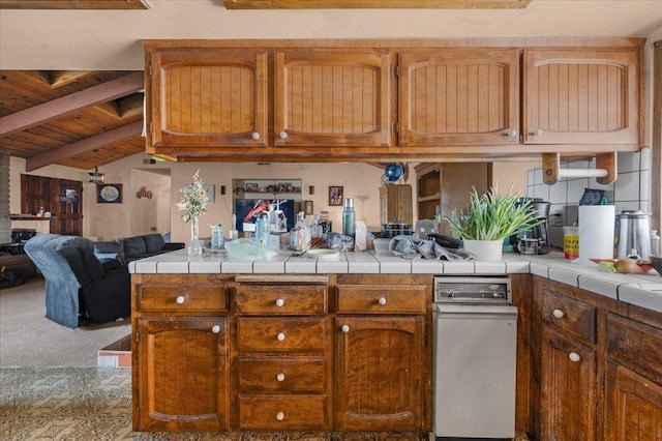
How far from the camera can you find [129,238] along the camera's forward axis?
5.64 meters

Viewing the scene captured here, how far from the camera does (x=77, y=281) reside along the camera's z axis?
3531 mm

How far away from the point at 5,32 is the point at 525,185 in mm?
3294

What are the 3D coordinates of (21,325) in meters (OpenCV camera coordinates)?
(-3.17, 1.07, 3.72)

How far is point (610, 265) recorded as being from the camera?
4.78ft

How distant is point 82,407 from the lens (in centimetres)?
209

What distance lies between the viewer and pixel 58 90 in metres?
4.78

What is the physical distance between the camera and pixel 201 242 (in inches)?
86.3

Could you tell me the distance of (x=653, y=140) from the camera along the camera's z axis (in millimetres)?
1819

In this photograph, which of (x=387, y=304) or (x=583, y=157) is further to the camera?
(x=583, y=157)

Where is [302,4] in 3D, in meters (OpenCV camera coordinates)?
(-0.12, -0.92, 1.55)

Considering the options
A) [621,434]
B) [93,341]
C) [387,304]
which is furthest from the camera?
[93,341]

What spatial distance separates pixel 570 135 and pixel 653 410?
1300mm

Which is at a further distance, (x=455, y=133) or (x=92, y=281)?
(x=92, y=281)

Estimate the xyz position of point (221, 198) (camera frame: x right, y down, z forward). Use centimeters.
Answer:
(-245, -50, 816)

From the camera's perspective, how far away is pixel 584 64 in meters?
1.85

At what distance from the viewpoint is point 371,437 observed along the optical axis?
5.74ft

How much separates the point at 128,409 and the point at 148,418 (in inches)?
21.5

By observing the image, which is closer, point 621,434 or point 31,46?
point 621,434

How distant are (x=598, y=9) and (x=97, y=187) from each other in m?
10.1

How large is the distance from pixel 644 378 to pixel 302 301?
120cm

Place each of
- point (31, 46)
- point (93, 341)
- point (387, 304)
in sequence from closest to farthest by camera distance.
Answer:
point (387, 304)
point (31, 46)
point (93, 341)

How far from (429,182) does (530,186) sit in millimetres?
1855
